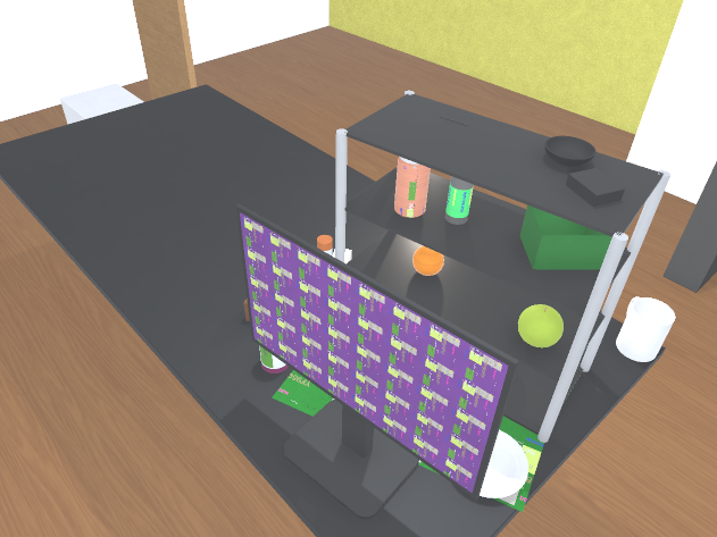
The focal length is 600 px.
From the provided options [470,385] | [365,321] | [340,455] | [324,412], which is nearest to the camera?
[470,385]

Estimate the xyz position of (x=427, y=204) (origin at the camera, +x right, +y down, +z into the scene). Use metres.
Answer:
(0.139, -0.128, 1.195)

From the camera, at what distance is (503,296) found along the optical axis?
1231mm

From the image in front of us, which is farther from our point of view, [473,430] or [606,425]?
[606,425]

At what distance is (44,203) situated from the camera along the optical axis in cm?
173.8

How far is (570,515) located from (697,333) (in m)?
1.043

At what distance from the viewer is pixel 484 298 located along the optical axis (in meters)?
1.226

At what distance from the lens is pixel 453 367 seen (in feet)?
2.594

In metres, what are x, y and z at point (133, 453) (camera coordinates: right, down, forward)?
(-0.703, 0.579, 1.861)

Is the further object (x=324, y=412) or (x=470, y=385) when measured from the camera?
(x=324, y=412)

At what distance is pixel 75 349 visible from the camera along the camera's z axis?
7.172 ft

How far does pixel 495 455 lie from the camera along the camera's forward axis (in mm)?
1129

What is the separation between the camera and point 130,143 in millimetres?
2031

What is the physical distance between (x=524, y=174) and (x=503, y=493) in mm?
560

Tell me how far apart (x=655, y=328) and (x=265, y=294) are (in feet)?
2.717

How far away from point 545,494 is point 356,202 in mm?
1162

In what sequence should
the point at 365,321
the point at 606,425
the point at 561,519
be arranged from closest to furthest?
the point at 365,321, the point at 561,519, the point at 606,425

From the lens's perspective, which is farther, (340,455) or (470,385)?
(340,455)

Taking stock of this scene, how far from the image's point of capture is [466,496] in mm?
1067

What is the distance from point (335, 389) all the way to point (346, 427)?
10.5 centimetres

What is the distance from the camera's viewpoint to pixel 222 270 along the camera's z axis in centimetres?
152.9

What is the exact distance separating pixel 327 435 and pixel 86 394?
124.4 cm

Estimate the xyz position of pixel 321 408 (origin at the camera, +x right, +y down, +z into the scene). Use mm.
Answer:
(-76, 283, 1206)
